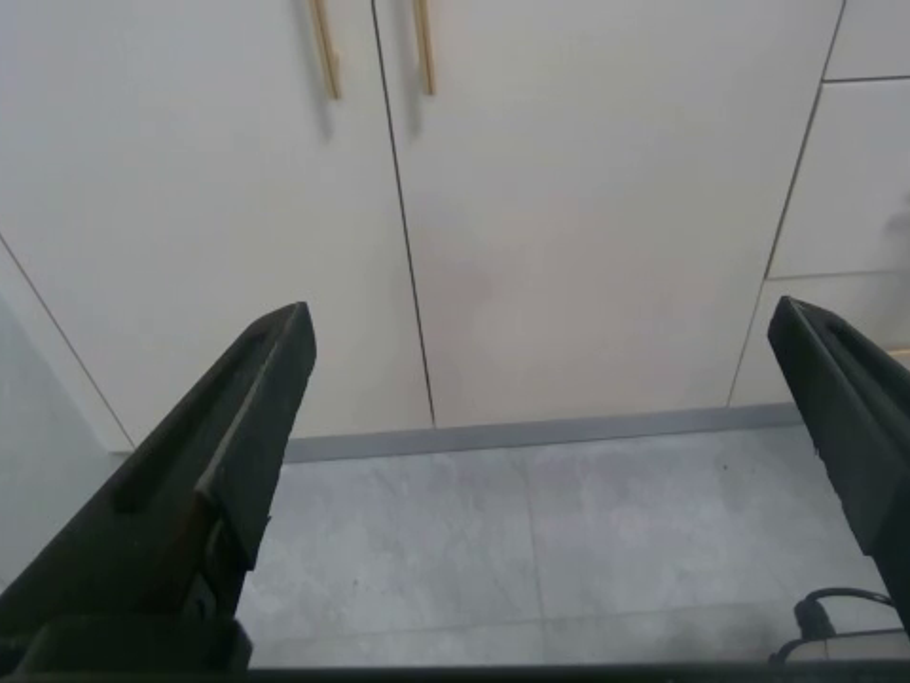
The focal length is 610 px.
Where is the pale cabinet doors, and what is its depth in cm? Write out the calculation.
Location: (598, 209)
Endpoints: (406, 213), (780, 213)
Size in the image = 780 - 406 = 374 px
Physical size ≈ 38.9 cm
Distance = focal length · physical size / size in the image = 610 · 38.9 / 374 = 63.4 cm
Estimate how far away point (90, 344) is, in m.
0.676
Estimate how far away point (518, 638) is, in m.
0.708
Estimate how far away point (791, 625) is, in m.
0.711
